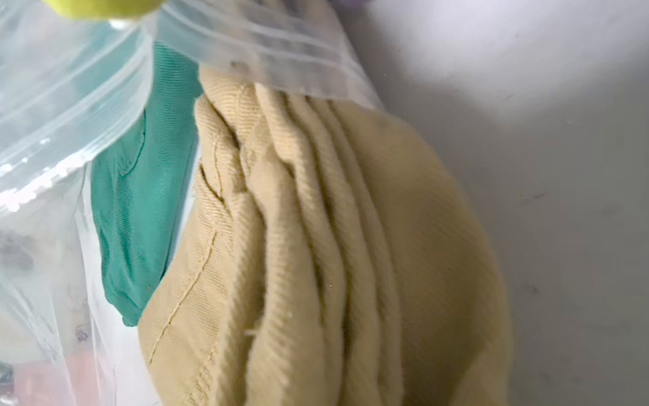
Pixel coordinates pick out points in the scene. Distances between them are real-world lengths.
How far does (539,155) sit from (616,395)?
0.05 meters

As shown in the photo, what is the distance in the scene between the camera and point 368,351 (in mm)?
85

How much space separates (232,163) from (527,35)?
3.27 inches

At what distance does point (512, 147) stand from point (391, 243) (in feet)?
0.13

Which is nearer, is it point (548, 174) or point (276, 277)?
point (276, 277)

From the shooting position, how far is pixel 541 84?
0.355 ft

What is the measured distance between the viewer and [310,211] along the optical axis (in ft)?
0.32

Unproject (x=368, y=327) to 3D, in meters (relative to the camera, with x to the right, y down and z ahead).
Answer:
(0.009, 0.023, 0.087)

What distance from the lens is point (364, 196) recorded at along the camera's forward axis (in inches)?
4.13

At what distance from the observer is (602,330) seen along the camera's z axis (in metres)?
0.10

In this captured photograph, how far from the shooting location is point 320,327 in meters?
0.08

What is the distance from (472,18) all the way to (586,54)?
0.03 meters

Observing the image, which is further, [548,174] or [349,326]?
[548,174]

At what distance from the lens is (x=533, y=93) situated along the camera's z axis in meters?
0.11

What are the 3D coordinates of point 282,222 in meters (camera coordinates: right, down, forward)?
(-0.009, 0.004, 0.094)

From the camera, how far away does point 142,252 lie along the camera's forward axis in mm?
321
